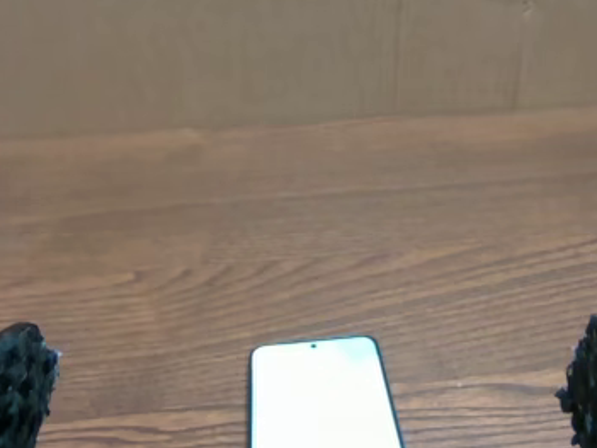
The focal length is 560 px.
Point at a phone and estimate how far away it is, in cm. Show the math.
Pixel: (324, 416)
Opposite edges: (250, 401), (392, 401)
Span in the image = 392 − 250 = 142 px
True span ≈ 7.5 cm
Depth = focal length × true span ÷ span in the image = 560 × 7.5 ÷ 142 = 29.6 cm
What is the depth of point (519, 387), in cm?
30.5
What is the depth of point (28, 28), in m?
0.567
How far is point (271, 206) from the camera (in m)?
0.478
